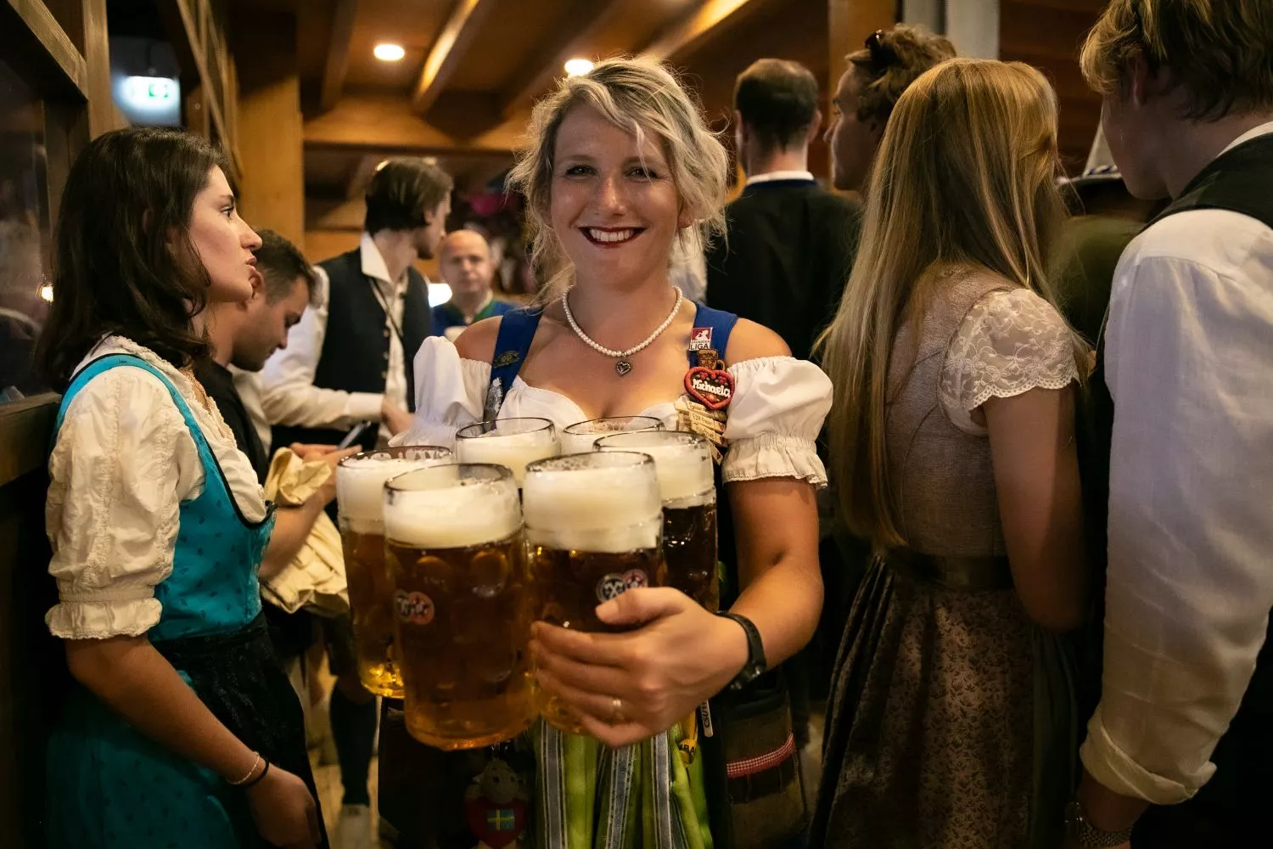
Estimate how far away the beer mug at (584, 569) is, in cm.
70.5
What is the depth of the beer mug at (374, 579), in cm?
82.0
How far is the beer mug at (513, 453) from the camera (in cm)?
84.0
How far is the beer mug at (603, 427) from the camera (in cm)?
92.0
